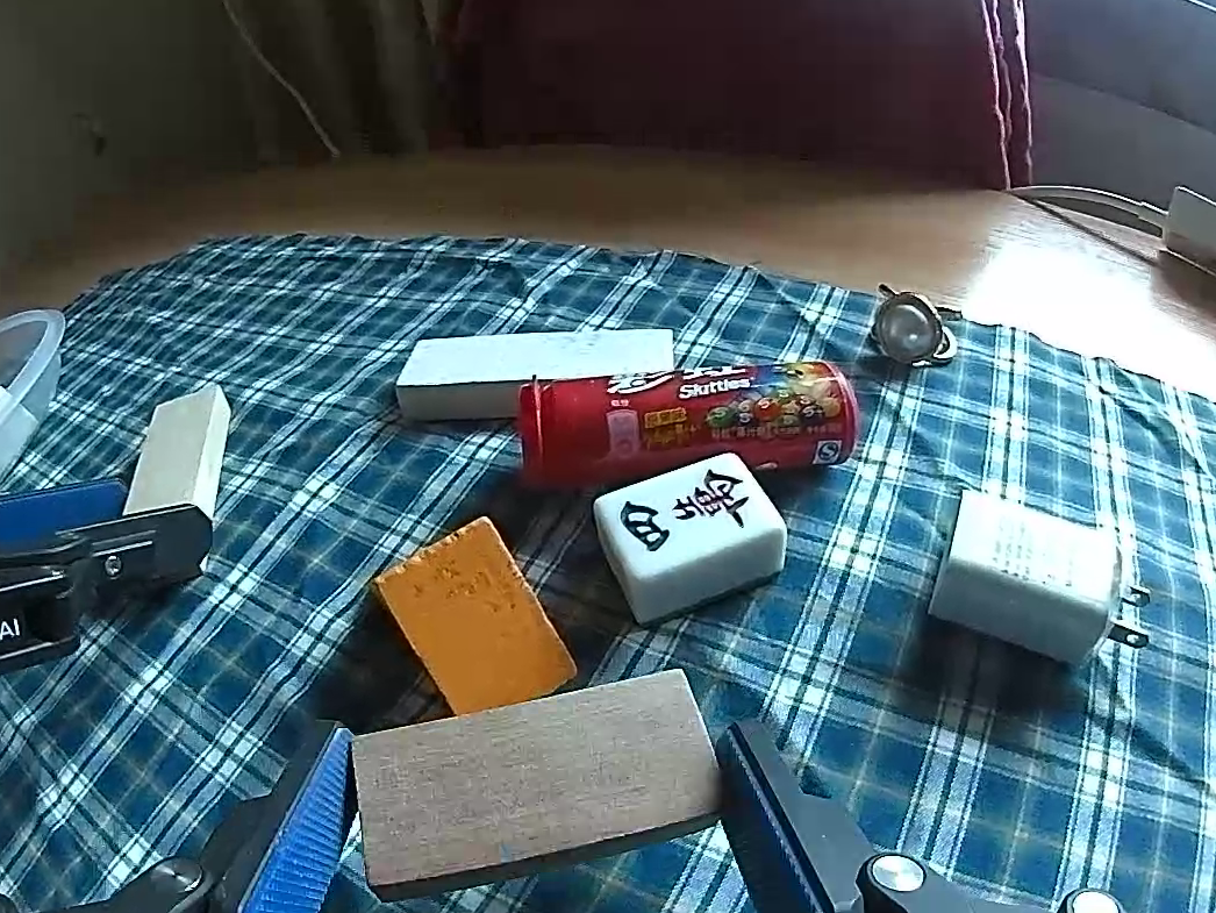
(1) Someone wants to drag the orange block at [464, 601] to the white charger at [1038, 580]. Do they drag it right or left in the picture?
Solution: Right
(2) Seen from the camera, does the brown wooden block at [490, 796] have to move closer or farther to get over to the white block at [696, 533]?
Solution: Farther
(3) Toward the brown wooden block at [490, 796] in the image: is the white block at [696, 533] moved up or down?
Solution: Down
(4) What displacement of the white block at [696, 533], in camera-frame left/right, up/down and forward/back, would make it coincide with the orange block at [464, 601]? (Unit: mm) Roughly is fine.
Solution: Left 52 mm; down 15 mm; back 3 mm
